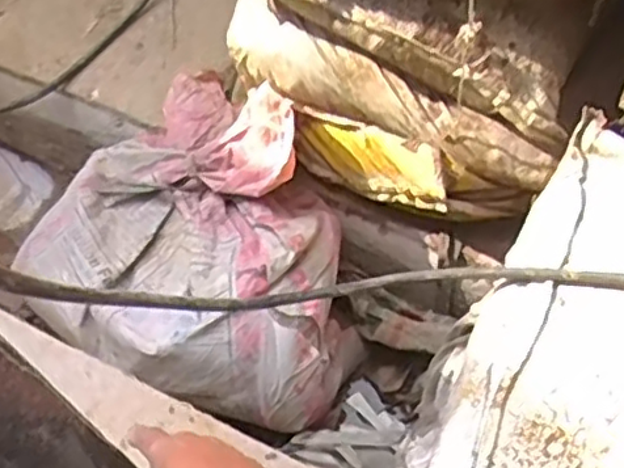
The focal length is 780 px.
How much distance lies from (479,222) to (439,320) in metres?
0.12

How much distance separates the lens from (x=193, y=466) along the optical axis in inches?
17.99

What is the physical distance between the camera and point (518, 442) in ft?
1.79

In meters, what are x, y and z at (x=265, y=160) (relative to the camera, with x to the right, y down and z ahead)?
(-0.051, -0.080, 0.846)

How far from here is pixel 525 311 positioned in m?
0.60

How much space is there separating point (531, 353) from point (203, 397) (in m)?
0.39

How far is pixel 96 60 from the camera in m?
1.03

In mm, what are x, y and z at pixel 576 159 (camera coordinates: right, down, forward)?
(224, -63, 658)

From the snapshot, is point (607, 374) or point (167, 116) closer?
point (607, 374)

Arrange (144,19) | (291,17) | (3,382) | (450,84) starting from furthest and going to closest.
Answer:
(144,19)
(291,17)
(450,84)
(3,382)

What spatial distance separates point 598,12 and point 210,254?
0.47 m

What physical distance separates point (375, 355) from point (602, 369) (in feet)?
1.38

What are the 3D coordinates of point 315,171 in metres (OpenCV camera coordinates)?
(0.004, -0.073, 0.899)

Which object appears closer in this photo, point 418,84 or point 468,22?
point 468,22

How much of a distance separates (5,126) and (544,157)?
74.4 centimetres

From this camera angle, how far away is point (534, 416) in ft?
1.80

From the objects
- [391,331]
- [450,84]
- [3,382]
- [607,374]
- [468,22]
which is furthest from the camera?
[391,331]

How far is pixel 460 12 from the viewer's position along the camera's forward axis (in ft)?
2.18

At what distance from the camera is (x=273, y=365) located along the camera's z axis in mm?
793

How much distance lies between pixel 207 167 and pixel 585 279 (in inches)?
17.68

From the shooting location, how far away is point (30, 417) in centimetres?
40.6

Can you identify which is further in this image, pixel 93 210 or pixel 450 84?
pixel 93 210

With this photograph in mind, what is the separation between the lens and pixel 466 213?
2.638 feet
